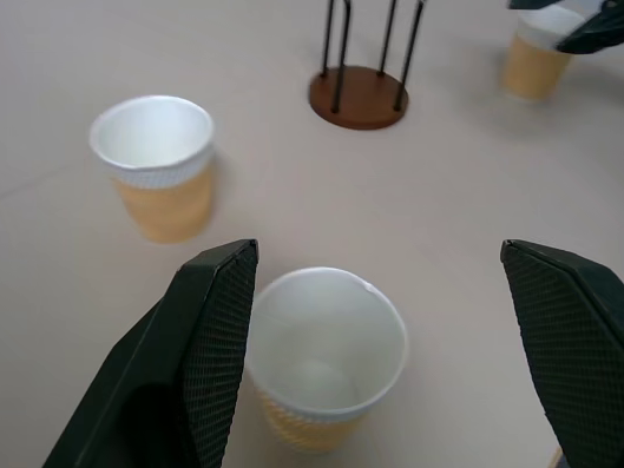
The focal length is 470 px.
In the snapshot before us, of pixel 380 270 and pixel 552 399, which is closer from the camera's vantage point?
pixel 552 399

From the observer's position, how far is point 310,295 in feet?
0.745

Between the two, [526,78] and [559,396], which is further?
[526,78]

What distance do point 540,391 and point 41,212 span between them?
1.115 feet

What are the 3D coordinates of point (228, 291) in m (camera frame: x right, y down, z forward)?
(-0.015, 0.010, 0.083)

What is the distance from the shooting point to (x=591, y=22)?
0.313 m

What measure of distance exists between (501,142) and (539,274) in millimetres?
369

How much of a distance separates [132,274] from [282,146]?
16.2 centimetres

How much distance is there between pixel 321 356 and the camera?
258 mm

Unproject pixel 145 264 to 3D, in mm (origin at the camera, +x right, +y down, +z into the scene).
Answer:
(-108, 20, 307)

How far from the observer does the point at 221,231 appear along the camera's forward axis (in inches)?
12.96

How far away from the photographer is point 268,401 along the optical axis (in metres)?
0.190

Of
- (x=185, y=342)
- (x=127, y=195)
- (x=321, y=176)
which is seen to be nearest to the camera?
(x=185, y=342)

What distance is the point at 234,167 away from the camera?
1.216ft

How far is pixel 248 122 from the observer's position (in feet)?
1.349

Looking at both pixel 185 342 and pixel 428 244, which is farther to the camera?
pixel 428 244

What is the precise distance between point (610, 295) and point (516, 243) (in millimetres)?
31

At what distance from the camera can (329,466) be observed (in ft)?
0.760

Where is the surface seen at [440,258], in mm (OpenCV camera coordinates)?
(90, 17, 323)

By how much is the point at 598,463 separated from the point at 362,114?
0.378 metres

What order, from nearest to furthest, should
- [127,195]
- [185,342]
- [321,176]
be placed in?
[185,342] < [127,195] < [321,176]

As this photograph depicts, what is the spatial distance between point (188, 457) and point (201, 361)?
0.53 inches

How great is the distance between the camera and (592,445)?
0.068m
